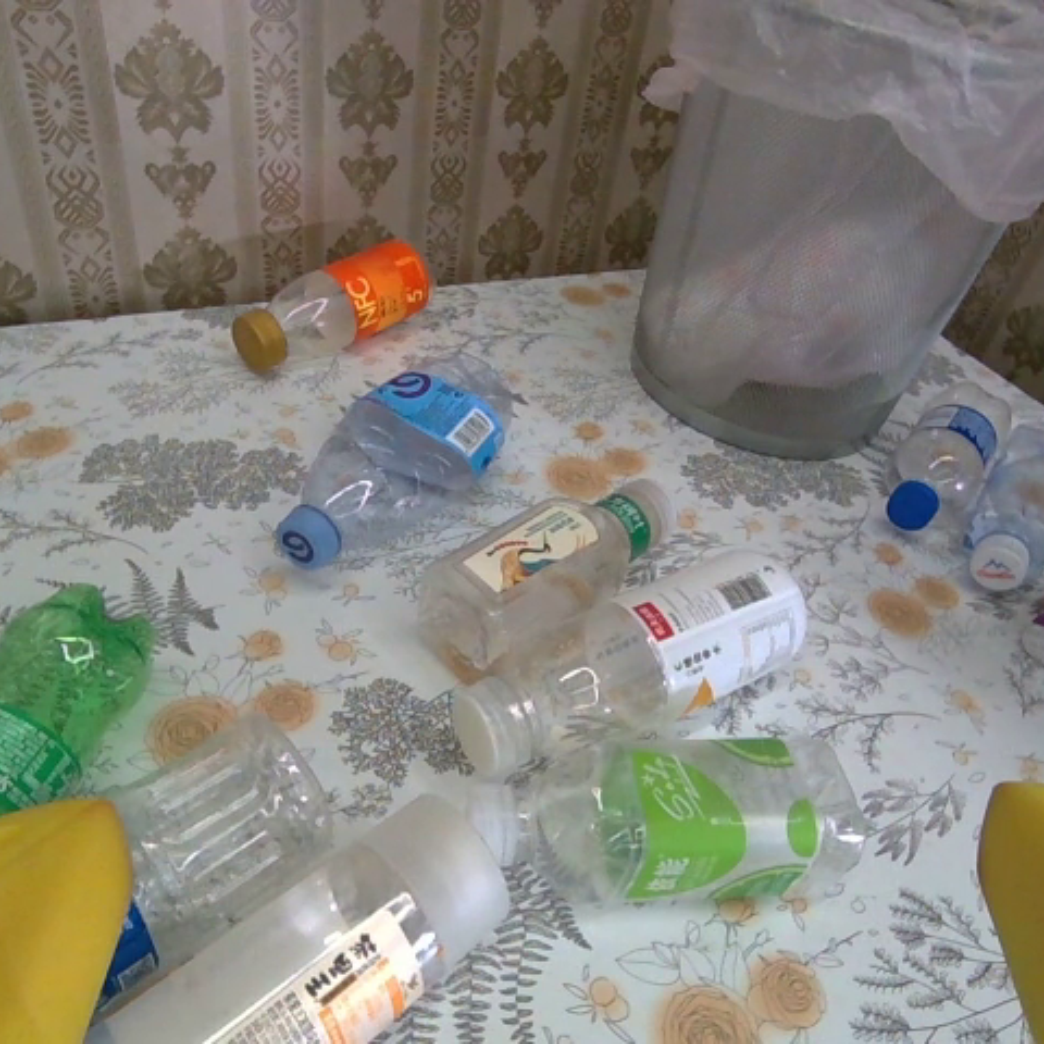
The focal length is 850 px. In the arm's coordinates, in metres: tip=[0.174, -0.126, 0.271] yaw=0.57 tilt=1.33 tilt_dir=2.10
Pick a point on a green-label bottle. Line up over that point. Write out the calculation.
Green-label bottle: pixel (701, 816)
Going straight down, the gripper lands: below the picture
Error right in the picture ≈ 0.096 m
Error up in the picture ≈ 0.129 m
Picture right, in the arm's axes = (cos(yaw), sin(yaw)) = (cos(0.57), sin(0.57)) = (0.842, 0.540)
Picture up, in the arm's axes = (-sin(yaw), cos(yaw)) = (-0.540, 0.842)
Move = error right · picture right + error up · picture up = 0.096 · (0.842, 0.540) + 0.129 · (-0.540, 0.842) = (0.011, 0.160) m
New position = tip + move = (0.174, -0.126) + (0.011, 0.160) = (0.185, 0.034) m
Distance to move = √(0.011² + 0.160²) = 0.160 m
Lined up to begin with (within 0.02 m)? 0.160 ≥ 0.02, so no
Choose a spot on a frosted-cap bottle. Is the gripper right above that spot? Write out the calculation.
Frosted-cap bottle: pixel (296, 945)
Going straight down, the gripper lands: below the picture
Error right in the picture ≈ -0.048 m
Error up in the picture ≈ 0.072 m
Picture right, in the arm's axes = (cos(yaw), sin(yaw)) = (cos(0.57), sin(0.57)) = (0.842, 0.540)
Picture up, in the arm's axes = (-sin(yaw), cos(yaw)) = (-0.540, 0.842)
Move = error right · picture right + error up · picture up = -0.048 · (0.842, 0.540) + 0.072 · (-0.540, 0.842) = (-0.079, 0.035) m
New position = tip + move = (0.174, -0.126) + (-0.079, 0.035) = (0.095, -0.091) m
Distance to move = √((-0.079)² + 0.035²) = 0.086 m
Lined up (within 0.02 m)? 0.086 ≥ 0.02, so no
